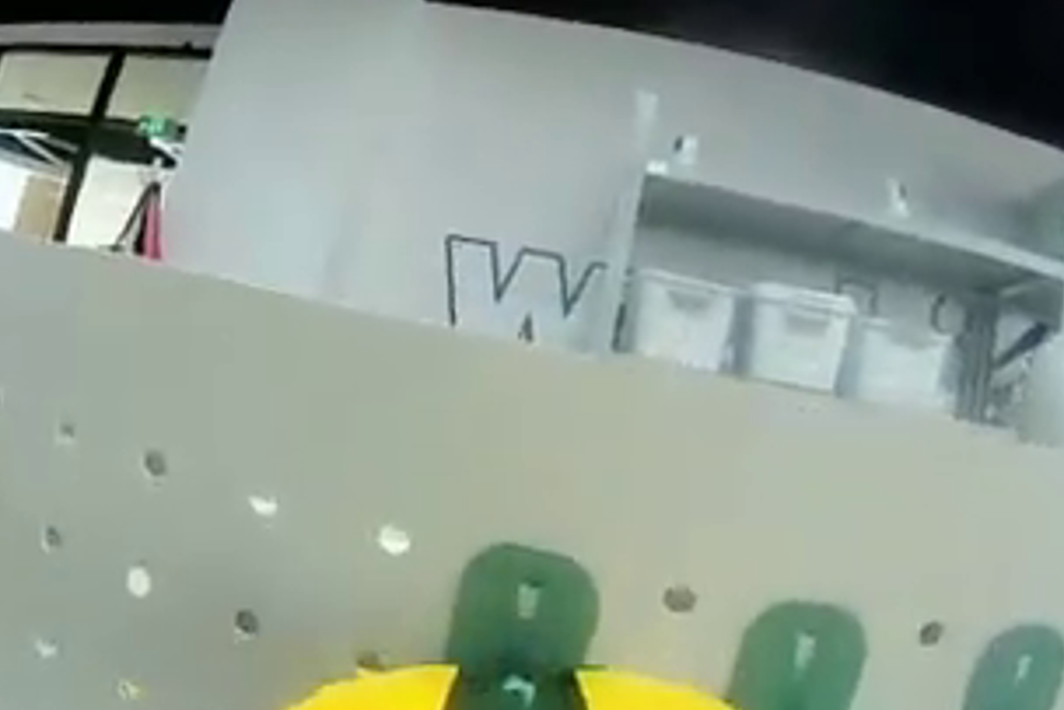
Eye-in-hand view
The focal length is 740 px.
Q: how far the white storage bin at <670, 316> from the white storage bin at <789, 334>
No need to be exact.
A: about 34 cm
